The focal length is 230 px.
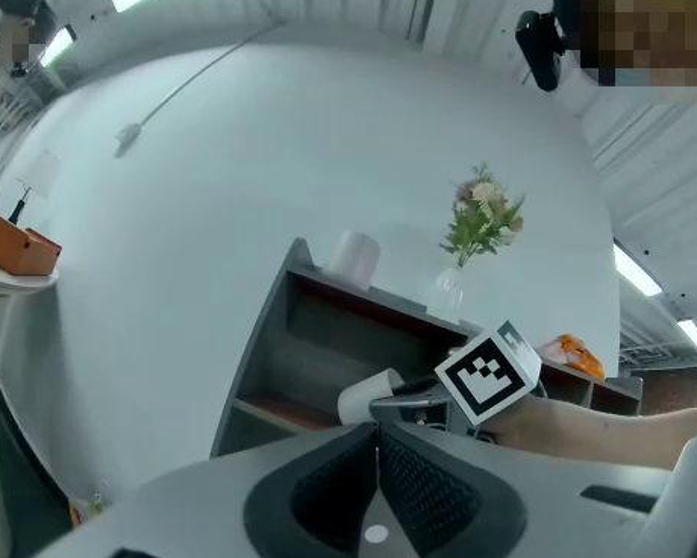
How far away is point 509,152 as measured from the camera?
65.8 cm

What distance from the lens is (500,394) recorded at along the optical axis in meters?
0.150

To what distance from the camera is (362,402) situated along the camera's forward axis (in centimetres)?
27.7

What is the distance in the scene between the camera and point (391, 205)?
1.855 feet

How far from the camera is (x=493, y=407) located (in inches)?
5.96

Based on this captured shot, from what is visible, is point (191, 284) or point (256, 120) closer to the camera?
point (191, 284)

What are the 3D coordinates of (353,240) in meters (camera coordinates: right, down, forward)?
(0.008, -0.065, 0.381)

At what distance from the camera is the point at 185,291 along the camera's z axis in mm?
505

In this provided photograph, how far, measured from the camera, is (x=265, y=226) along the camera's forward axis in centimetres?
55.4

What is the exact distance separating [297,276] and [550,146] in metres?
1.156

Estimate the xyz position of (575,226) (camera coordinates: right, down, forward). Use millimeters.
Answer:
(755, -204, 556)

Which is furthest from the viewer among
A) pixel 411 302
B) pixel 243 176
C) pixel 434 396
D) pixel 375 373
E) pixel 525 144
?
pixel 525 144

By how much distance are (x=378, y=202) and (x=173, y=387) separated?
65.9cm

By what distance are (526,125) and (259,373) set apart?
4.311 feet

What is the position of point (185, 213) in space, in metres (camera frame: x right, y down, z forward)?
(-0.458, -0.192, 0.583)

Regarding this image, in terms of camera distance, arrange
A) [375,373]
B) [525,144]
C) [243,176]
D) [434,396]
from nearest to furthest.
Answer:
[434,396]
[375,373]
[243,176]
[525,144]

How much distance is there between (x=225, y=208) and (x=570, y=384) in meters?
0.932

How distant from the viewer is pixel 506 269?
499 millimetres

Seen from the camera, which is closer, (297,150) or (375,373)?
(375,373)

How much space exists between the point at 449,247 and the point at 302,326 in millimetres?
339

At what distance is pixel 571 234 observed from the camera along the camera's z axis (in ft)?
1.785

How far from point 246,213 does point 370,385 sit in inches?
20.24

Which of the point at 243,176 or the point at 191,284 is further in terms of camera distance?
the point at 243,176
